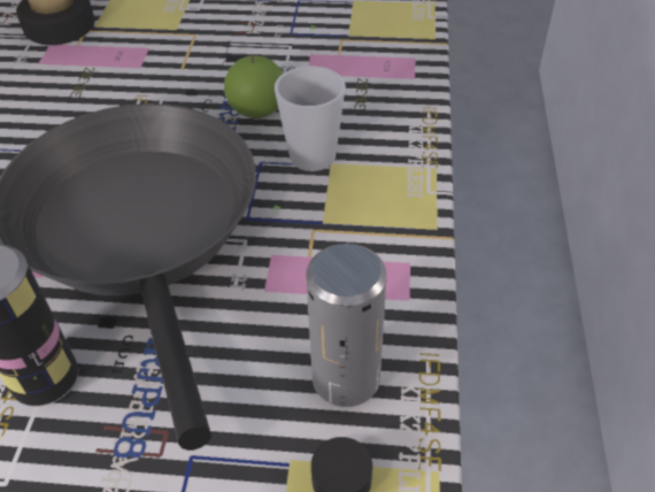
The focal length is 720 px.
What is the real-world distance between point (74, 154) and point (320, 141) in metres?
0.25

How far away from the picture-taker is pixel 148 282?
58.2 cm

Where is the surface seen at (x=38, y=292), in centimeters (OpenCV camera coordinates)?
(-20.0, 3.2, 50.0)

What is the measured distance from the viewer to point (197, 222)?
0.69m

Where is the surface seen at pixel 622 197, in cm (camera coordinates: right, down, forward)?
(52.5, -8.7, 129.0)

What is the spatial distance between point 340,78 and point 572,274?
1.05 m

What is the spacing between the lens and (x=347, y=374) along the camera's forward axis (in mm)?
515

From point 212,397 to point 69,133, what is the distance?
33.0cm

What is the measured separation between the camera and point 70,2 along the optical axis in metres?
0.90

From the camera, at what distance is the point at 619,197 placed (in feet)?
4.27

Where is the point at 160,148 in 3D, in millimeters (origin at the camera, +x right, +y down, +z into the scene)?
(-174, -101, 755)

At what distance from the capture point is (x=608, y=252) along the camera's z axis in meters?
1.35

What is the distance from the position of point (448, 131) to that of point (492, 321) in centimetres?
80.3

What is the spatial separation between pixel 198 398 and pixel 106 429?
10.5cm

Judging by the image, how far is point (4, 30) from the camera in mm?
929

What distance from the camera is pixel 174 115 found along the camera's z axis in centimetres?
74.1

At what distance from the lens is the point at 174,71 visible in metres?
0.86

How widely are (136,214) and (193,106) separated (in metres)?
0.18
